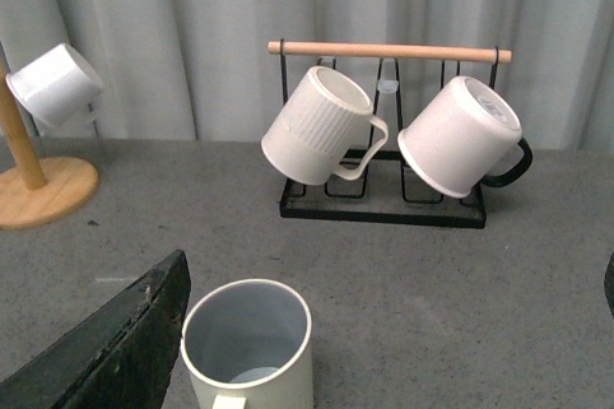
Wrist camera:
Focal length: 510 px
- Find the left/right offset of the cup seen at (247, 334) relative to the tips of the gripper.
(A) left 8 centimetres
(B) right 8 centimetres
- (A) left 8 centimetres
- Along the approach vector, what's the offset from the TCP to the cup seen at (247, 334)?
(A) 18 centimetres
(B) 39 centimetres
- (A) 18 centimetres
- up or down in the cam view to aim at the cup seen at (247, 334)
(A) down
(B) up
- (A) down
